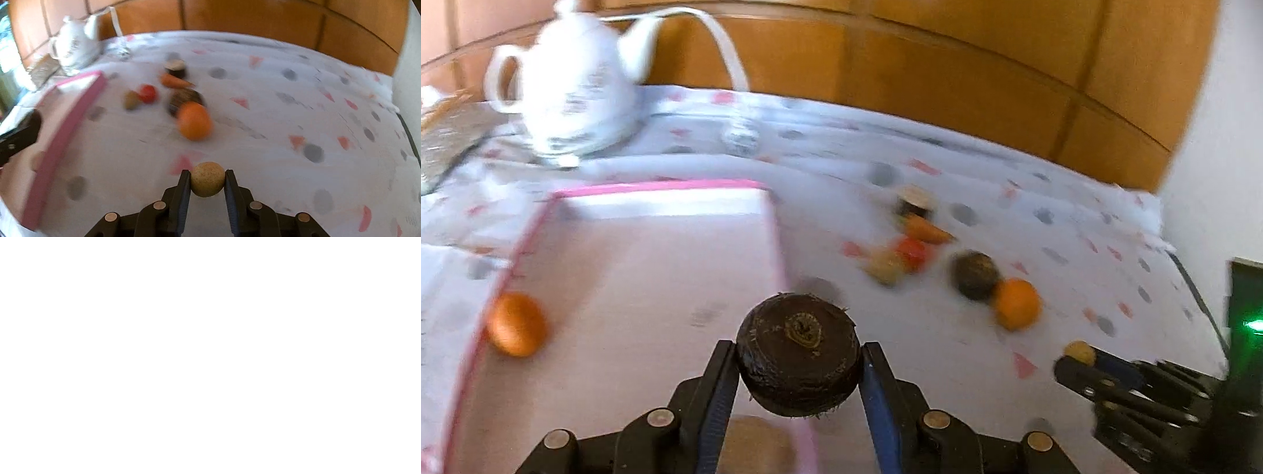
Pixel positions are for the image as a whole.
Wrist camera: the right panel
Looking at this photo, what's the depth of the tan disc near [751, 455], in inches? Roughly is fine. around 5 inches
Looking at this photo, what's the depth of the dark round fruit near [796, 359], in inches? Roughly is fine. around 4 inches
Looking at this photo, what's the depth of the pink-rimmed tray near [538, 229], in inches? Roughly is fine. around 9 inches
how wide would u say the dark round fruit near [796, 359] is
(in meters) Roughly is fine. around 0.04 meters
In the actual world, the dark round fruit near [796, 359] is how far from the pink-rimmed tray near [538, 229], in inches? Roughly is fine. around 10 inches
